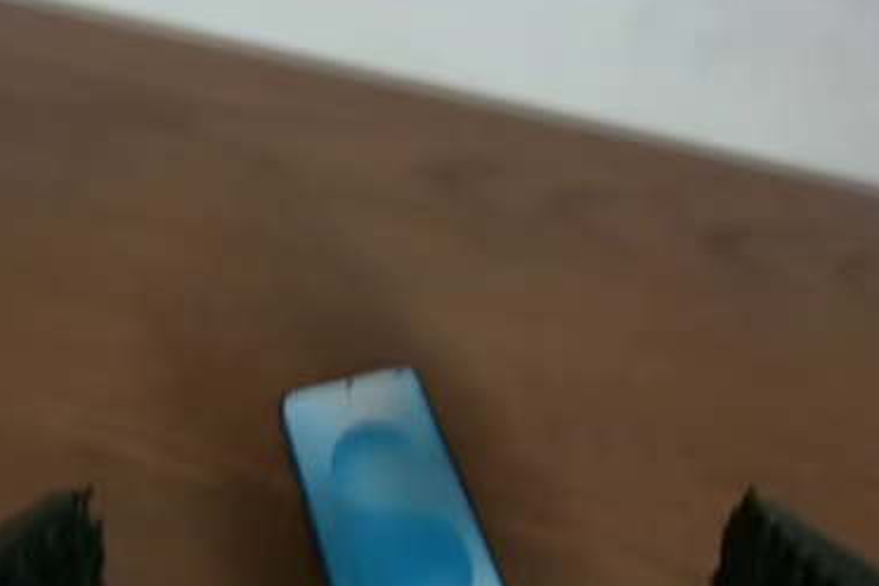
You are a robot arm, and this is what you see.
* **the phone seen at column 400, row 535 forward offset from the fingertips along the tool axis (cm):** 19.2
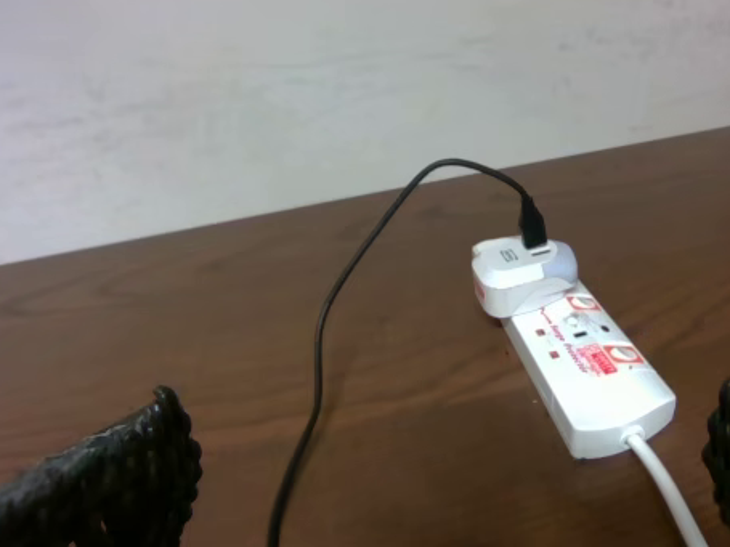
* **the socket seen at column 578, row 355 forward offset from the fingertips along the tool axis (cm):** 18.5
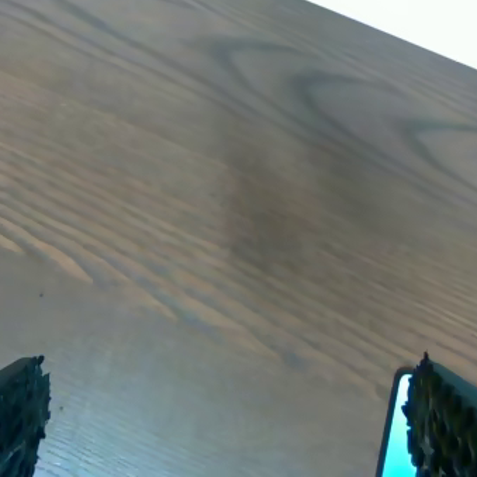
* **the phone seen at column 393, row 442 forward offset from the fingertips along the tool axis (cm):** 17.1
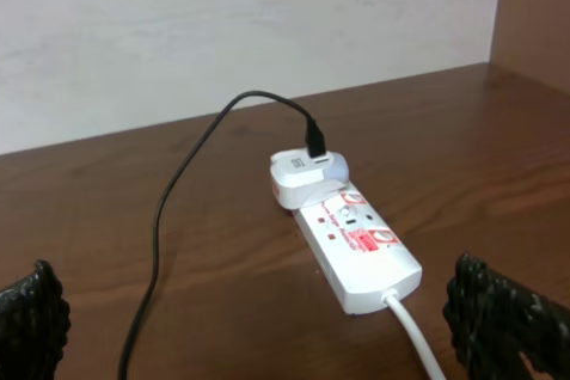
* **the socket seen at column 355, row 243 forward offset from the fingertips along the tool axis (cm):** 17.8
